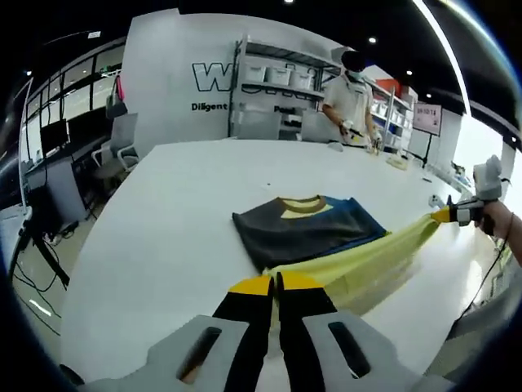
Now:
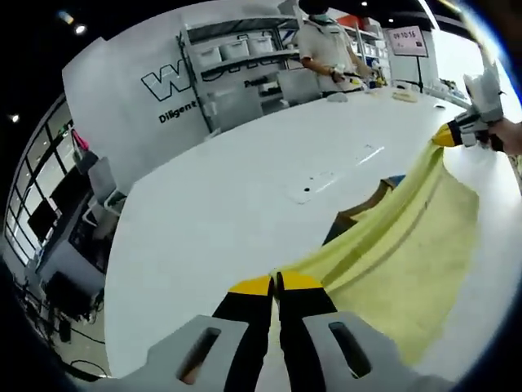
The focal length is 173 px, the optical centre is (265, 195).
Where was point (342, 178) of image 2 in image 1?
[294, 186]
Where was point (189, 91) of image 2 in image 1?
[226, 94]
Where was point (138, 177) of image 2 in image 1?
[152, 146]
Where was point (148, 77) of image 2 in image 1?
[199, 65]
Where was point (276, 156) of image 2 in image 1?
[264, 165]
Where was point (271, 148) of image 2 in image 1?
[264, 159]
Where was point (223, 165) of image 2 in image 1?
[229, 158]
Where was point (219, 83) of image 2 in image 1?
[254, 98]
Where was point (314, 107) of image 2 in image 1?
[316, 148]
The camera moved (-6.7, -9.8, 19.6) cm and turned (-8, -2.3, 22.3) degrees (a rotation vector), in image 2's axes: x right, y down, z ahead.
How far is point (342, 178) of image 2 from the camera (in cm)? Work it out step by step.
Match in image 1: (294, 186)
Lens distortion: too large to triangulate
Depth: about 29.5 cm
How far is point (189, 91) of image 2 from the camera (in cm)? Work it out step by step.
Match in image 1: (226, 94)
Lens distortion: too large to triangulate
Depth: about 181.5 cm
